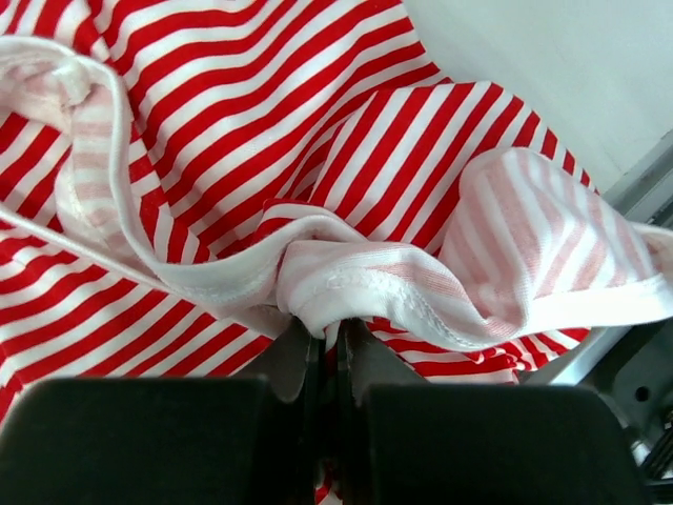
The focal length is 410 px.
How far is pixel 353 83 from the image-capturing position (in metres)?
0.143

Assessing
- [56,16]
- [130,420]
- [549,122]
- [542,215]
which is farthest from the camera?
[549,122]

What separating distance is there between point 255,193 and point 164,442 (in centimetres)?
11.3

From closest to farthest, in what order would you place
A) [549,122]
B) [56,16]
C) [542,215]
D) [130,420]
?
[130,420]
[542,215]
[56,16]
[549,122]

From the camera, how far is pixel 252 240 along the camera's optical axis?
0.129m

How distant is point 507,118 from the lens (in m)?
0.136

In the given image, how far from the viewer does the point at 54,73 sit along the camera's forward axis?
4.72 inches

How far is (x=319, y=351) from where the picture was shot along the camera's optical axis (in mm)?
95

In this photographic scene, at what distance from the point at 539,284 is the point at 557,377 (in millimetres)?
80

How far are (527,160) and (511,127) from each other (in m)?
0.026

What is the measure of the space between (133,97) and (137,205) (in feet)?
0.120

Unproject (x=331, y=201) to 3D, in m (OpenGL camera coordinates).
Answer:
(-0.002, 0.017, -0.129)

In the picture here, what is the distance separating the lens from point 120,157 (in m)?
0.126

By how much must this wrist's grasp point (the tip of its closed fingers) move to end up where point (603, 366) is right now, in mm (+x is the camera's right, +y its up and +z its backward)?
(110, -26, -16)

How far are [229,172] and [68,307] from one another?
0.069 m

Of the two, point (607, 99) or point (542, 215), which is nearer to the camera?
point (542, 215)

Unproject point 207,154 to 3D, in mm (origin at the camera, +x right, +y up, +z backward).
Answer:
(-43, 34, -136)

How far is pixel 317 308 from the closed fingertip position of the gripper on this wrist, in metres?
0.054

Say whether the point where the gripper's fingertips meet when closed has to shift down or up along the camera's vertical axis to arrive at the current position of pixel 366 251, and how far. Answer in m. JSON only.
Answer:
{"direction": "up", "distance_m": 0.020}

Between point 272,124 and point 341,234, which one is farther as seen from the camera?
point 272,124

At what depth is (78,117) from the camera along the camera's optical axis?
0.128 m

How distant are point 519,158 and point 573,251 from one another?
0.098 feet

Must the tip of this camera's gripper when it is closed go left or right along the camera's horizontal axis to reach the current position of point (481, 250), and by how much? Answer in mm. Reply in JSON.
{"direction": "right", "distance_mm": 42}

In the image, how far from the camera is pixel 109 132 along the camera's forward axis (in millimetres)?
126

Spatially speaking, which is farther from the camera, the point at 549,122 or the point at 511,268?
the point at 549,122

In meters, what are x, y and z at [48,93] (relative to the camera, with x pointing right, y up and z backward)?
(-0.090, 0.051, -0.126)

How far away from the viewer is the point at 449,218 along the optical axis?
132mm
